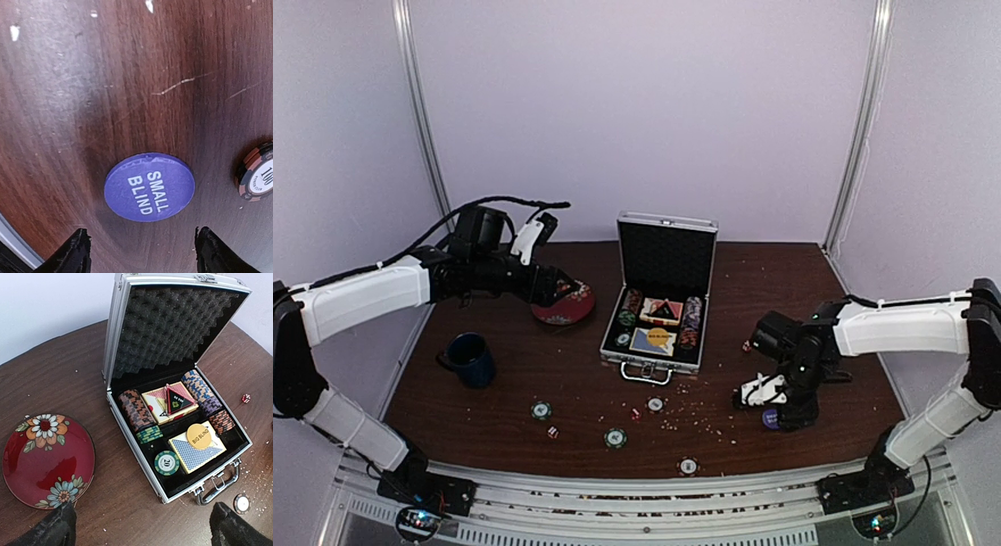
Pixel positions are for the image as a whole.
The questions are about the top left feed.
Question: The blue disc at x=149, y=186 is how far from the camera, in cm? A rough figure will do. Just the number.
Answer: 9

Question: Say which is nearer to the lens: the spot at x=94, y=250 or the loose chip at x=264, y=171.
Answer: loose chip at x=264, y=171

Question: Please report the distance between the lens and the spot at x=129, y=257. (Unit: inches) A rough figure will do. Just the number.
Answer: 5

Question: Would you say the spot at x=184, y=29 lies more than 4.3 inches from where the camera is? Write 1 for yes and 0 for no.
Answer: 0

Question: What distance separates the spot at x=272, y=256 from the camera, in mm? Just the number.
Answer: 182

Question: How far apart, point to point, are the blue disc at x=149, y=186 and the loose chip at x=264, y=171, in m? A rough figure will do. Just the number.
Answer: 0.06

